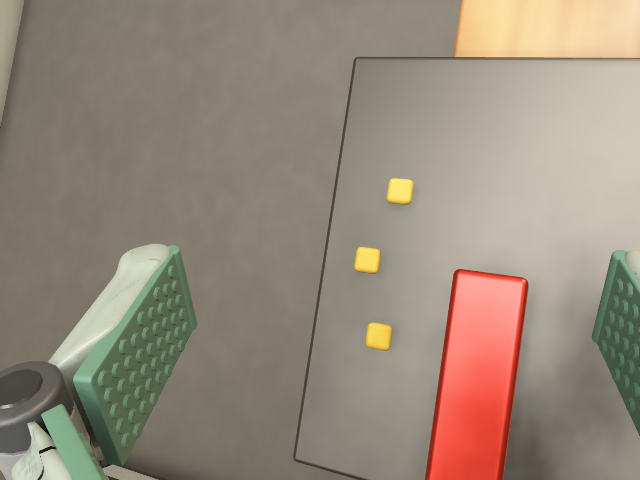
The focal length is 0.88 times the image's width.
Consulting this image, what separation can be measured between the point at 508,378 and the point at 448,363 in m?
0.02

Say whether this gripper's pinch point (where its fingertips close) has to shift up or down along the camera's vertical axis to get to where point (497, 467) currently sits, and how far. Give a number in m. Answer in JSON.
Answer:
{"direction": "down", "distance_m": 0.054}

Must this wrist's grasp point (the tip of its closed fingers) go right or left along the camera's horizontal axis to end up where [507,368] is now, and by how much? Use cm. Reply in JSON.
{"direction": "right", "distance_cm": 3.9}

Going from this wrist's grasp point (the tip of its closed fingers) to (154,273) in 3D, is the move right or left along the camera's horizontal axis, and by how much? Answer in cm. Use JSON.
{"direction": "left", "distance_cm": 5.2}

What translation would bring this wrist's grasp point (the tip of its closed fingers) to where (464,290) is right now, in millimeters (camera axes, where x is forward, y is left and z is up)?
(37, -28, -4)

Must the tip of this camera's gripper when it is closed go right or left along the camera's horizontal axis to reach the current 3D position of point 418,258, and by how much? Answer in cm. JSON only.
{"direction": "right", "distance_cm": 2.3}

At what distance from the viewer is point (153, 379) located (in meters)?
0.12

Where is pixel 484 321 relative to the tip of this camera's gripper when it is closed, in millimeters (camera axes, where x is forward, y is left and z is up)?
(34, -33, -13)

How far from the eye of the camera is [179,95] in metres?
1.20

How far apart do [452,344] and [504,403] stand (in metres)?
0.02

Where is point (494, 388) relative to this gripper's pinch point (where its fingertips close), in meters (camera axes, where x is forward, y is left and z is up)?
(0.031, -0.036, -0.032)

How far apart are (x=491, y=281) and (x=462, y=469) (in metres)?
0.06

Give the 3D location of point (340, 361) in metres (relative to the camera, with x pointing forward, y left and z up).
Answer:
(0.226, -0.008, -0.049)

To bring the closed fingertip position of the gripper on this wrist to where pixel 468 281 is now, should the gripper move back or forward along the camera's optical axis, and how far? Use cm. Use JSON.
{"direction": "forward", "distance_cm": 3.7}

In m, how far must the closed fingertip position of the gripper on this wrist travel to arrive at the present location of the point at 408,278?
0.09

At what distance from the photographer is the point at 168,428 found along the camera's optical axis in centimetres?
111.9

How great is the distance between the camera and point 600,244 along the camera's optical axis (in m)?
0.20

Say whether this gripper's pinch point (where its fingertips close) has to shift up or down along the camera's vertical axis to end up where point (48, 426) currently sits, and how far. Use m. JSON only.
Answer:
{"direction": "down", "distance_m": 0.018}

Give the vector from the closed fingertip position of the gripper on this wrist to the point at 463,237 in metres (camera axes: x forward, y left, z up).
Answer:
(0.080, -0.039, 0.012)

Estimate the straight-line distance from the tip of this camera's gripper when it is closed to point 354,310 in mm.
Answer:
93
